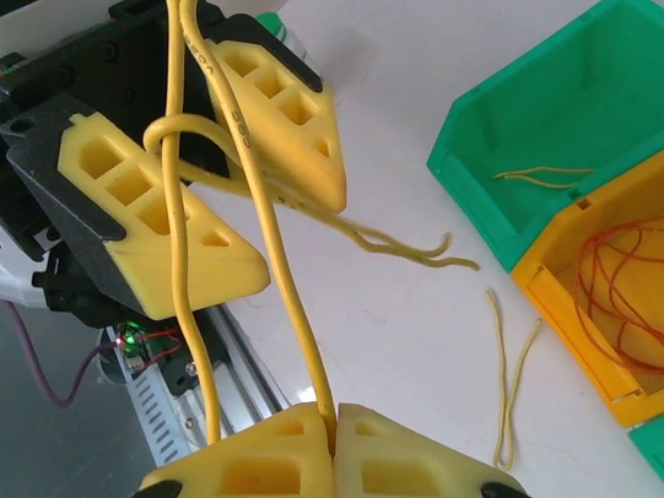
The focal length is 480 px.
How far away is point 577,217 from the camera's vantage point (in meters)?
0.296

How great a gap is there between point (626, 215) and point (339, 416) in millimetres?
312

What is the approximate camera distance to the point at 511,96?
37.2 cm

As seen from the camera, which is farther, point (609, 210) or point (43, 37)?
point (609, 210)

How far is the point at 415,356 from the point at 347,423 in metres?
0.318

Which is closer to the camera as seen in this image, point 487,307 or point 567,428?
point 567,428

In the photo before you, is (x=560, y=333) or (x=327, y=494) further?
(x=560, y=333)

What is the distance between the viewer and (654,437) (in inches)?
10.60

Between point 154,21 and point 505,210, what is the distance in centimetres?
31.8

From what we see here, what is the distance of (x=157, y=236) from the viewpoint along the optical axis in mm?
118

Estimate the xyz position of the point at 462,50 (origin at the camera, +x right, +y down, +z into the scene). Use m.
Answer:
(0.128, -0.195, 0.478)

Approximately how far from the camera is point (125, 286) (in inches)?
5.09

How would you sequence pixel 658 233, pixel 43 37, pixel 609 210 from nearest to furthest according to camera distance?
pixel 43 37 < pixel 609 210 < pixel 658 233

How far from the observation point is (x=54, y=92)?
14.0cm

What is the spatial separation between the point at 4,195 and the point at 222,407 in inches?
13.35

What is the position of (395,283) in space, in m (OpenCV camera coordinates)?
(0.055, 0.030, 0.417)

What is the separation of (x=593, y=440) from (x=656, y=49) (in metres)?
0.270

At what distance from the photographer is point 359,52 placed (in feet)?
1.759

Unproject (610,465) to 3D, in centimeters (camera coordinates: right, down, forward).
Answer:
(18.0, 14.0, 30.9)

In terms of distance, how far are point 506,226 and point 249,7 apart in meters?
0.519

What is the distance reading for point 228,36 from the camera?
0.155 meters

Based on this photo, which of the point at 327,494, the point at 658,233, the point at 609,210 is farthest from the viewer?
the point at 658,233

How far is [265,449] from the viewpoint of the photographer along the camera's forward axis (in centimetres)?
7.2
